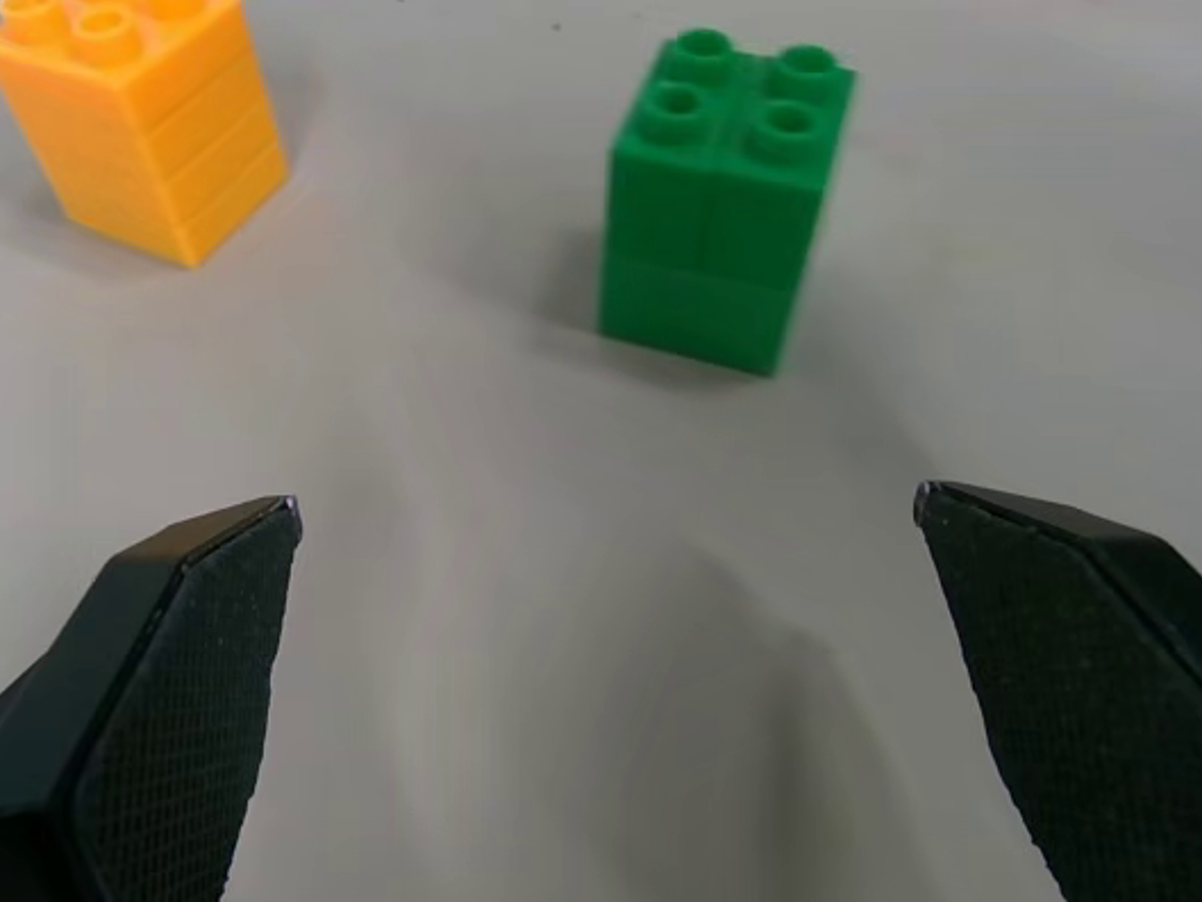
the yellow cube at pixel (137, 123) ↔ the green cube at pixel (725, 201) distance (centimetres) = 10.0
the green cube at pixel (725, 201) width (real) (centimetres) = 3.2
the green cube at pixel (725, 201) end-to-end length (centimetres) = 4.9
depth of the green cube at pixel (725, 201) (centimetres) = 13.2
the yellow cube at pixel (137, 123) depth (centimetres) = 15.1
